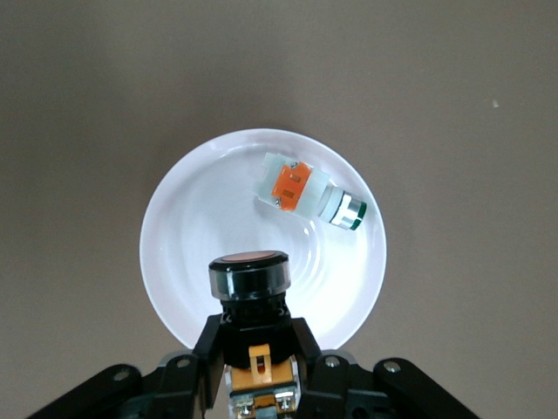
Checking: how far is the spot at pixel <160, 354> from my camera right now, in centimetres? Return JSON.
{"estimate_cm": 27.4}
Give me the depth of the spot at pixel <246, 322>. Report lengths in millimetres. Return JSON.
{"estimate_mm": 143}
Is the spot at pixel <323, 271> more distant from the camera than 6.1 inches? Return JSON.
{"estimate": true}
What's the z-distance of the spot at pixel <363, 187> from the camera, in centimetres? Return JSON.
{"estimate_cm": 24.8}
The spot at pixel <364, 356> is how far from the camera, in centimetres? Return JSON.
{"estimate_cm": 27.6}
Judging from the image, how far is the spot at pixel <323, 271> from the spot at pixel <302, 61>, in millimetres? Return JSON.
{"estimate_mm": 165}
